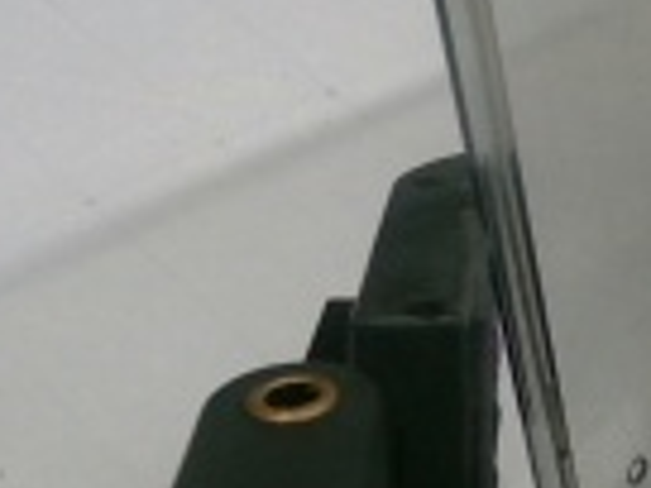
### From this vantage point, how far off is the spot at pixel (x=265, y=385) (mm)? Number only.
75

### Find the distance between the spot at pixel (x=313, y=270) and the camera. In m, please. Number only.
0.203

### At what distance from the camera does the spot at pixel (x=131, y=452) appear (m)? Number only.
0.174

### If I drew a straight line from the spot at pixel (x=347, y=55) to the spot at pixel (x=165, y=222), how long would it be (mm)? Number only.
68

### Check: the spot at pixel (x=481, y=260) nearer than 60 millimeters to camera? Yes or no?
No.

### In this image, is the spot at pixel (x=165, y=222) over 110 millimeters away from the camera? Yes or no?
Yes.

